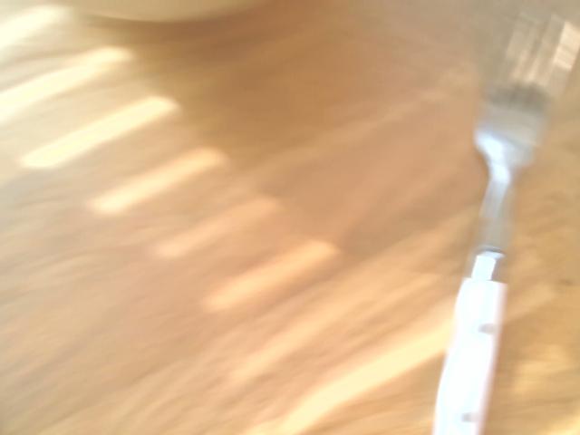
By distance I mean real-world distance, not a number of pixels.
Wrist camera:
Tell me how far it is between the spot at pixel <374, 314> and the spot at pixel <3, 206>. 15.6 centimetres
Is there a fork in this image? yes
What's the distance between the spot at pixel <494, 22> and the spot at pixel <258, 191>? 12.7 centimetres
